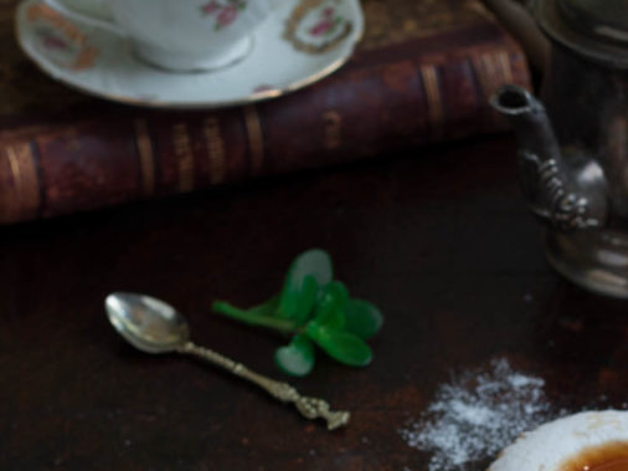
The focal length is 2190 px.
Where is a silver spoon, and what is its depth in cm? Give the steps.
Position in the image: (176, 336)
Edges: (106, 301), (345, 423)
Apparent size = √((345 - 106)² + (423 - 301)²) = 268 px
True size ≈ 9.1 cm
Depth = focal length × true size / apparent size = 2190 × 9.1 / 268 = 74.4 cm
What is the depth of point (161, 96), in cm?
77.9
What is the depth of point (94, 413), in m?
0.71
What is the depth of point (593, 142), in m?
0.72
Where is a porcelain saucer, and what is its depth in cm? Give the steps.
Position in the image: (247, 81)
Edges: (39, 65), (361, 35)
Apparent size = √((361 - 39)² + (65 - 35)²) = 323 px
True size ≈ 11.9 cm
Depth = focal length × true size / apparent size = 2190 × 11.9 / 323 = 80.7 cm
